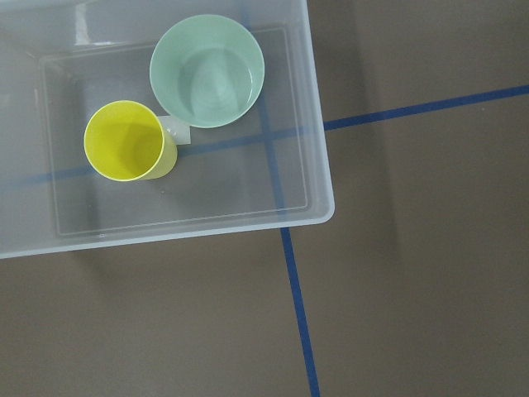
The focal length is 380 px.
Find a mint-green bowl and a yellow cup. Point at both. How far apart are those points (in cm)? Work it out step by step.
Mint-green bowl: pixel (207, 61), depth ≈ 43.7 cm
Yellow cup: pixel (129, 146), depth ≈ 42.8 cm
Gap in the image plane ≈ 13.0 cm
Depth gap = 43.7 - 42.8 = 0.9 cm
Straight-line distance = √(gap in the image plane² + depth gap²) = √(13.0² + 0.9²) = 13.0 cm
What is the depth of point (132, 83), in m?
0.441
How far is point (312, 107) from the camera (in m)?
0.347
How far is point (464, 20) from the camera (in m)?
0.425
